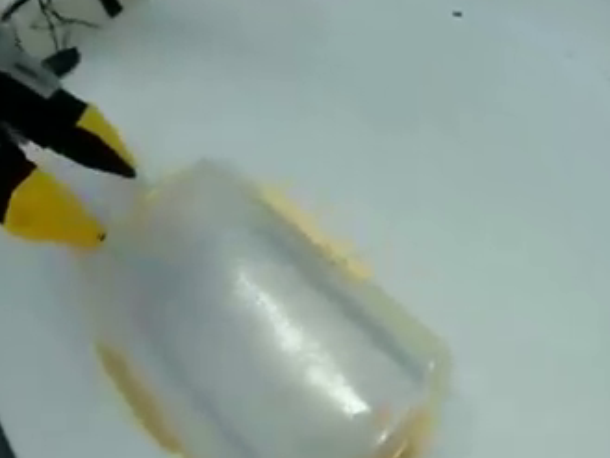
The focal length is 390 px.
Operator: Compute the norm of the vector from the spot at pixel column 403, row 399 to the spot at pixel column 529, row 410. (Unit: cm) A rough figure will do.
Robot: 7 cm
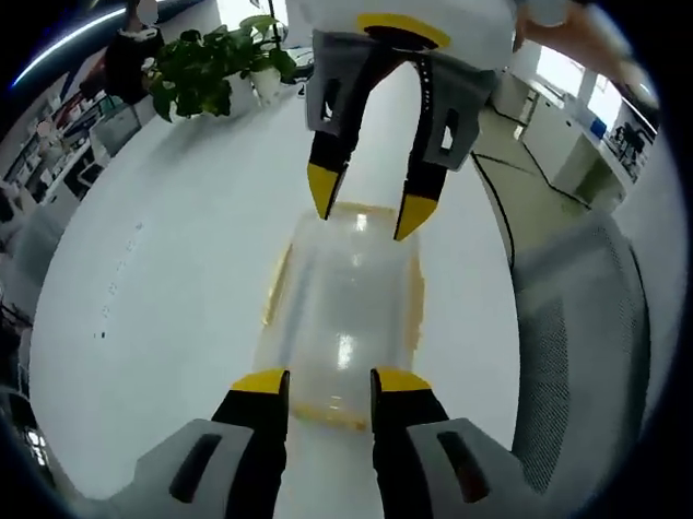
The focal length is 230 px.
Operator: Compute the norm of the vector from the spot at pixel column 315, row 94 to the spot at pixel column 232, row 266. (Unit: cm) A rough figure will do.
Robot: 23 cm
